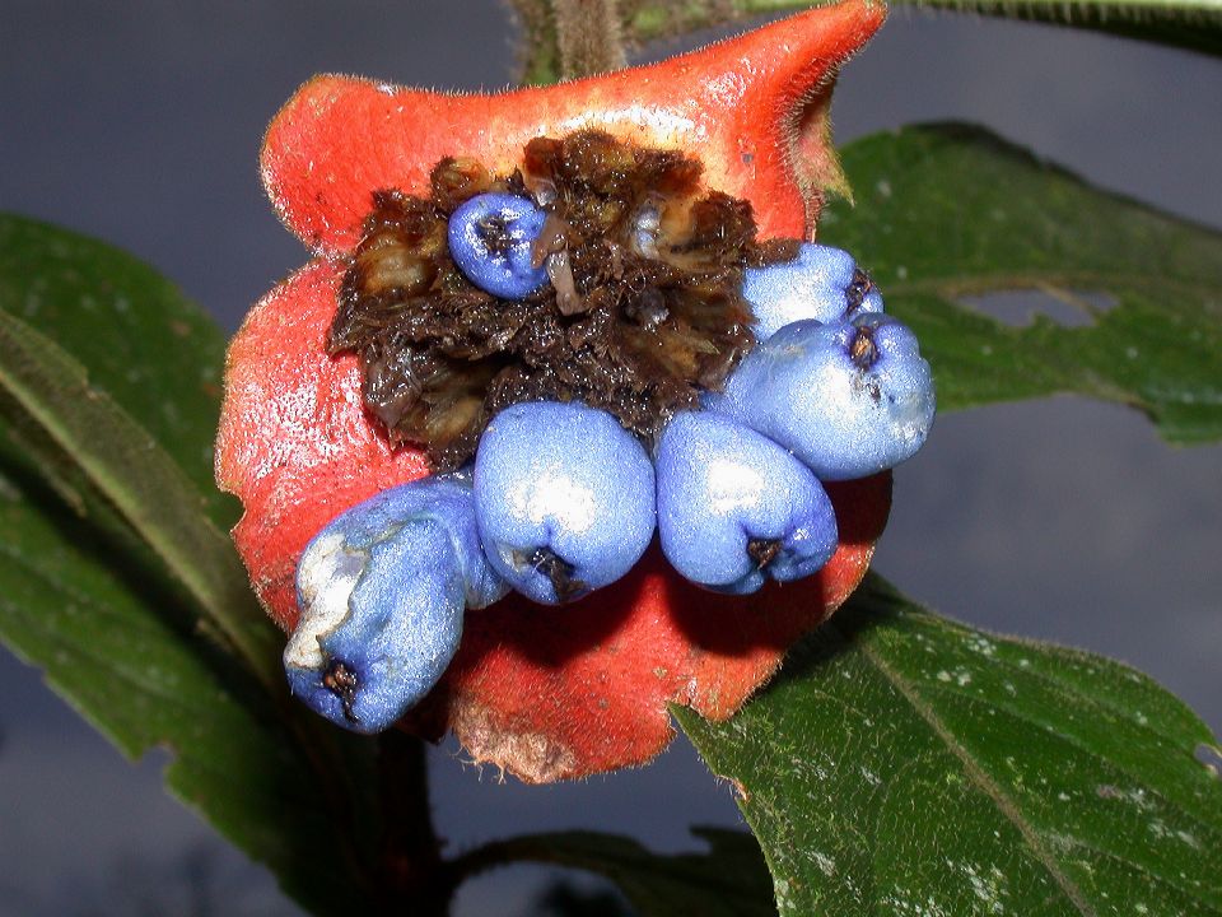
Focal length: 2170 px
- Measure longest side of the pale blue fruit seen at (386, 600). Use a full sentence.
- From one end to the other, the pale blue fruit seen at (386, 600) is roughly 1.2 cm.
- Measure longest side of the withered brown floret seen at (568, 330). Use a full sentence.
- From one end to the other, the withered brown floret seen at (568, 330) is roughly 2.2 cm.
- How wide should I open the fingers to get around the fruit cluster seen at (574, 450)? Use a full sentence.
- The true width of the fruit cluster seen at (574, 450) is 2.8 cm.
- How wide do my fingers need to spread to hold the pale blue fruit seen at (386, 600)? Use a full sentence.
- Measured across, the pale blue fruit seen at (386, 600) comes to 0.8 cm.
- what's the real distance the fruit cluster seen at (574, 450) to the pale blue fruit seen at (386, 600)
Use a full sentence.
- As the crow flies, the fruit cluster seen at (574, 450) to the pale blue fruit seen at (386, 600) is 1.0 cm.
